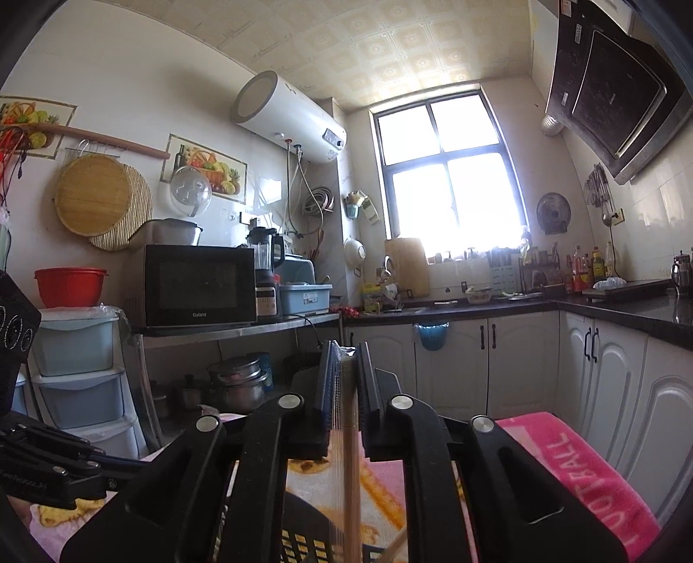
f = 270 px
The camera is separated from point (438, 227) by 1.99 meters.
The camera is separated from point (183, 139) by 1.08 meters.
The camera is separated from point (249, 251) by 0.88 meters.
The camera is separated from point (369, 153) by 2.20 meters.
